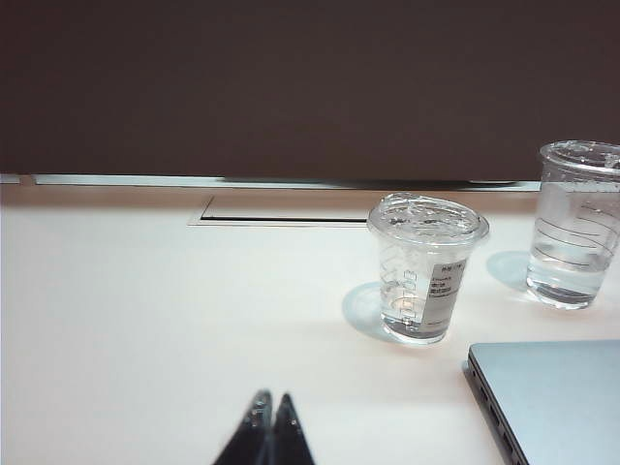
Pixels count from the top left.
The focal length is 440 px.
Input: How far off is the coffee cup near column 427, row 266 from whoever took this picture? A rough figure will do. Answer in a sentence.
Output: Measured from the camera, the coffee cup near column 427, row 266 is 34 centimeters away.
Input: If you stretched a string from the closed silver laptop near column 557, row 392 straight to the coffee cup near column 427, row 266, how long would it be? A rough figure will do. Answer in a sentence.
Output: Measured point to point, the closed silver laptop near column 557, row 392 and the coffee cup near column 427, row 266 are 12 centimeters apart.
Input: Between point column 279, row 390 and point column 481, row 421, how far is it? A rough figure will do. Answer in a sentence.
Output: In the real scene, point column 481, row 421 and point column 279, row 390 are separated by 15 centimeters, point to point.
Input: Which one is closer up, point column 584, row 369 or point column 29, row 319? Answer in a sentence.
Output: When point column 584, row 369 and point column 29, row 319 are compared by distance to the camera, the closer is point column 584, row 369.
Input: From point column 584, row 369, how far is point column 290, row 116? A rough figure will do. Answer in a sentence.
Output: Going straight from point column 584, row 369 to point column 290, row 116 covers 51 centimeters.
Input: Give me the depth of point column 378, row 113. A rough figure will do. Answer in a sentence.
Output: In camera coordinates, point column 378, row 113 has a depth of 68 centimeters.
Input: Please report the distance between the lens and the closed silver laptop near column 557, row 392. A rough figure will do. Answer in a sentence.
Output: The distance from the camera to the closed silver laptop near column 557, row 392 comes out to 30 centimeters.
